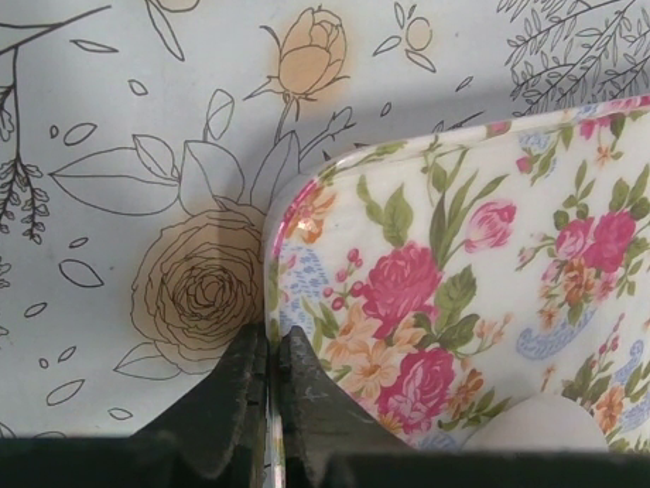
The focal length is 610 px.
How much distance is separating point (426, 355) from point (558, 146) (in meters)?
0.072

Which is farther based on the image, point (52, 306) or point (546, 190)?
point (546, 190)

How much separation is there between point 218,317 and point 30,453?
0.110 m

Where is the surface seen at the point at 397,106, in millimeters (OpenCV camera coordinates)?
(17, -33, 150)

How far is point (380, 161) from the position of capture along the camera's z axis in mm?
148

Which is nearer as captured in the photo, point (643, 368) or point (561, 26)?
point (561, 26)

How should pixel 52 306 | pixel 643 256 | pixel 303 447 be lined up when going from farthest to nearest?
pixel 643 256 > pixel 52 306 > pixel 303 447

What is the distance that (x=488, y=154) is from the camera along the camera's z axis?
16.8 cm

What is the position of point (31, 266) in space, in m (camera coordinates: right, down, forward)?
(-0.057, 0.004, 0.115)

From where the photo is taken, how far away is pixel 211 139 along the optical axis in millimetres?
127

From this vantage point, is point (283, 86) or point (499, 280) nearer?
point (283, 86)

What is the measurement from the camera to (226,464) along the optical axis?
6.4 centimetres

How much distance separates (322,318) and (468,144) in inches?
2.31

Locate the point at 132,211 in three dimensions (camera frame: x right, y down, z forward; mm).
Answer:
(-40, -7, 122)

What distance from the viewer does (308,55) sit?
5.21 inches

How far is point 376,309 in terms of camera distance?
16.5 cm

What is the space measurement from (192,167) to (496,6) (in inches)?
3.47

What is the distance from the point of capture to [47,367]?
0.403 ft

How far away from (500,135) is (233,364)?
0.317 ft

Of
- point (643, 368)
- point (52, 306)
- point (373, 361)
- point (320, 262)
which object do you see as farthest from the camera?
point (643, 368)

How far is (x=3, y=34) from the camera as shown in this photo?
3.92 inches

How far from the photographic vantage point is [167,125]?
4.74 inches

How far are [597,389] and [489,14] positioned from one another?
0.161 meters
